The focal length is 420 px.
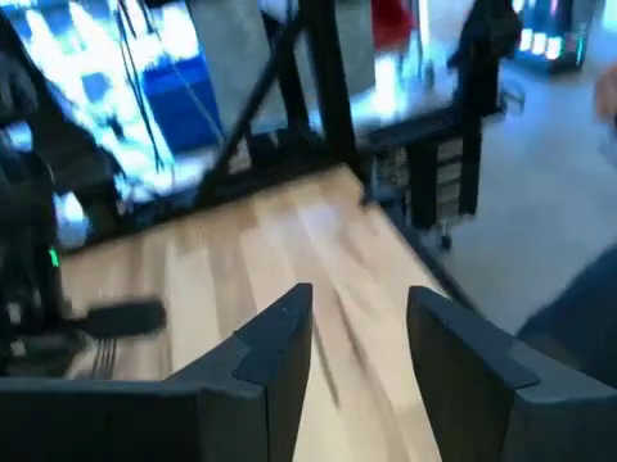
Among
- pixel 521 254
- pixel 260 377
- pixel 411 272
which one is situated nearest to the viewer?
pixel 260 377

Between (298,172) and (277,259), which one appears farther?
(298,172)

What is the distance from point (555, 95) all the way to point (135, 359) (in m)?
2.490

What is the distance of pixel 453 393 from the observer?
0.076 meters

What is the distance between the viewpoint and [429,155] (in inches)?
27.07

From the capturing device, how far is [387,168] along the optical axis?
2.257 feet

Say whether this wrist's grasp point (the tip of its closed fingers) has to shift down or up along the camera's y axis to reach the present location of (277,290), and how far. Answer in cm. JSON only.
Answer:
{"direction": "down", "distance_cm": 5.0}

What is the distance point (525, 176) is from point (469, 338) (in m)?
1.892

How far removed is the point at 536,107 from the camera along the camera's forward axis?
7.070 ft

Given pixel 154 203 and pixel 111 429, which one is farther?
pixel 154 203

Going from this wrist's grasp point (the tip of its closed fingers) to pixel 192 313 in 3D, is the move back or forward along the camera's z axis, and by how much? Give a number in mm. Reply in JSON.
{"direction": "forward", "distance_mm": 383}

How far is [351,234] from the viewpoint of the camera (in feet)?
1.766

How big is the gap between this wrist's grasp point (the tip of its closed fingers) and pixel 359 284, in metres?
0.364

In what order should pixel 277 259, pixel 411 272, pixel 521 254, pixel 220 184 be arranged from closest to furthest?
1. pixel 411 272
2. pixel 277 259
3. pixel 220 184
4. pixel 521 254

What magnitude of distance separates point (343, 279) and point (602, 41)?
2906mm

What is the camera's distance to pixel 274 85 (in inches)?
22.46

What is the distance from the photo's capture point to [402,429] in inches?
13.07

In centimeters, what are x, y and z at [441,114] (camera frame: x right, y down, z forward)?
(22.5, -19.6, 69.5)

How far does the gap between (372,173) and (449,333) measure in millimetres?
594

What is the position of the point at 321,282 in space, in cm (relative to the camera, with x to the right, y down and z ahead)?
(1.6, 6.0, 48.3)

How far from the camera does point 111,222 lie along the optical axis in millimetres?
619

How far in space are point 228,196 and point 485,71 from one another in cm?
45.0

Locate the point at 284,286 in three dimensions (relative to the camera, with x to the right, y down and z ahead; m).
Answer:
(-0.028, 0.066, 0.491)

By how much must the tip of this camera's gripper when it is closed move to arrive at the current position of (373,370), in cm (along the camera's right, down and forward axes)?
(4.6, 10.8, 27.1)

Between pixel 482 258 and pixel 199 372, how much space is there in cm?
150.0

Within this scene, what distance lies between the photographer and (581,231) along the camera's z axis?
142.3 cm

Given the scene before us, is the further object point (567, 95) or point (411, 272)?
point (567, 95)
